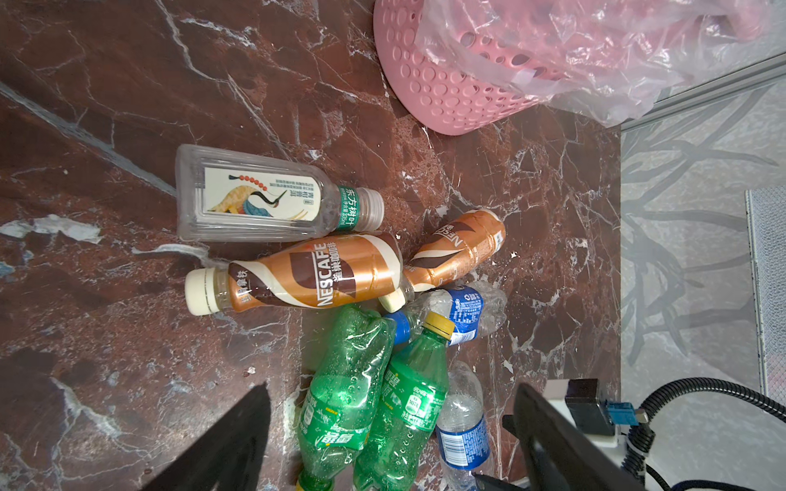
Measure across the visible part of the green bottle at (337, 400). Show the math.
Real span ≈ 5.7 cm
Edge pixels: (308, 391), (374, 413)
Span in pixels = √((374 − 308)² + (413 − 391)²) = 70 px
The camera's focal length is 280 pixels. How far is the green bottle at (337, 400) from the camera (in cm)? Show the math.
Distance from the camera = focal length × real span / span in pixels = 280 × 5.7 / 70 = 22.8 cm
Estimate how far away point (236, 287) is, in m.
0.20
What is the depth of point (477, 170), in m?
0.41
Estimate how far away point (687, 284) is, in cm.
59.3
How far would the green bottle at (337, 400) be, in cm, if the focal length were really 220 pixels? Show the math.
Distance from the camera = focal length × real span / span in pixels = 220 × 5.7 / 70 = 17.9 cm
